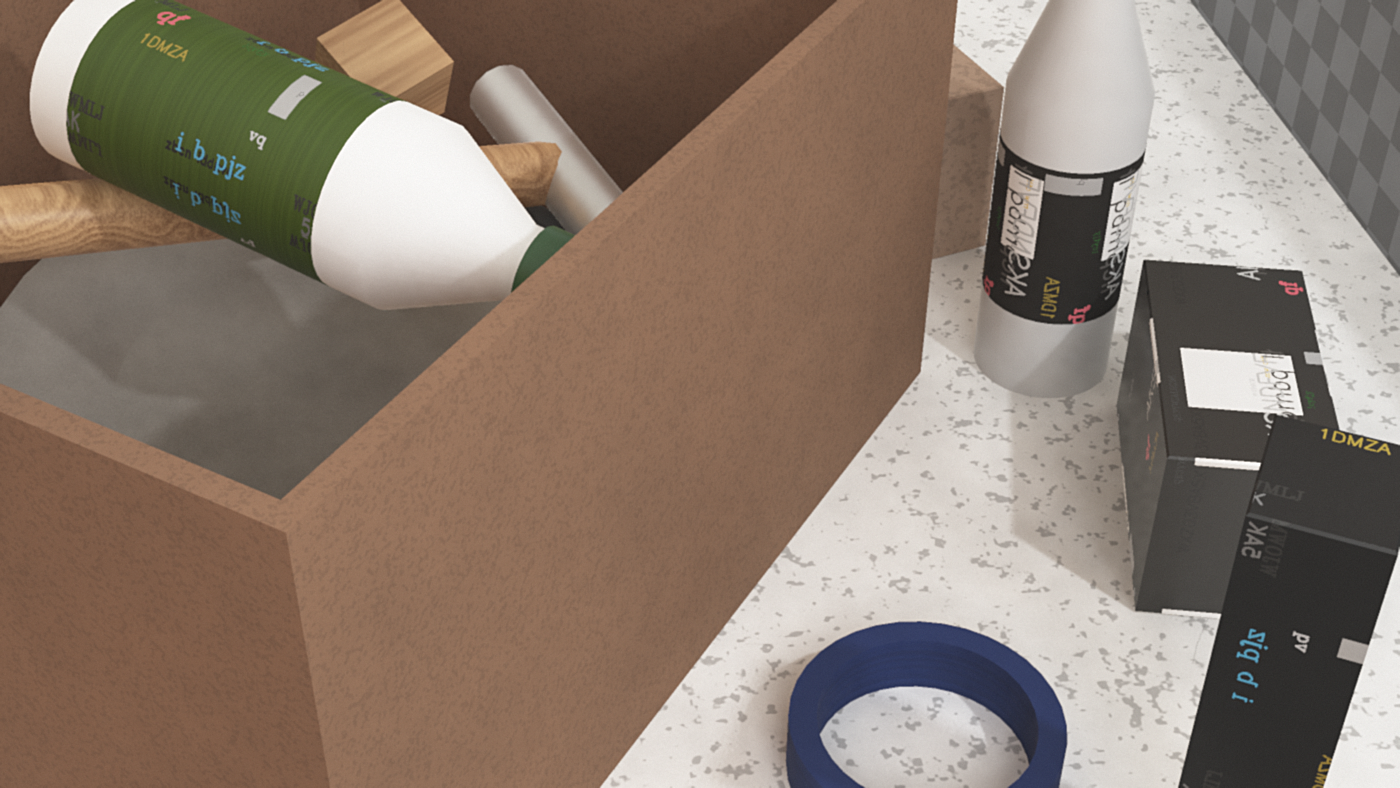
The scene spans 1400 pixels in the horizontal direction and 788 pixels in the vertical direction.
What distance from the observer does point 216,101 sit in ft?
1.936

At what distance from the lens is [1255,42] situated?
104.8cm

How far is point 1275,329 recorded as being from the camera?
740mm

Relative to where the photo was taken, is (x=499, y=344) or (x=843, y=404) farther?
(x=843, y=404)

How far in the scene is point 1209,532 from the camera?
0.697 meters

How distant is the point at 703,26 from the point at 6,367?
311 millimetres

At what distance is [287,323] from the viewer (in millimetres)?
711

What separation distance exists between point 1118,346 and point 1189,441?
0.593 ft

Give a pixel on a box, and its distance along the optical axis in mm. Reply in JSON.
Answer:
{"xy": [1207, 417], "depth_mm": 696}

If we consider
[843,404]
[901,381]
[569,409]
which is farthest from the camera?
[901,381]

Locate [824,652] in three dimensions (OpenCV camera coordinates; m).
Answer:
(0.044, 0.092, 0.675)

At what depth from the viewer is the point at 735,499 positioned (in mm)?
687

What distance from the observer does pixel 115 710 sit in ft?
1.722

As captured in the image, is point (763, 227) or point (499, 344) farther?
point (763, 227)

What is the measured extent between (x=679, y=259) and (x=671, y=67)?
0.252 metres

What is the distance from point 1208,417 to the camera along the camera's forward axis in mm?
696

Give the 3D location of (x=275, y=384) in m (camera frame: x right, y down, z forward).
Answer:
(-0.155, -0.003, 0.690)

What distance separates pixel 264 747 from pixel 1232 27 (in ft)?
2.550
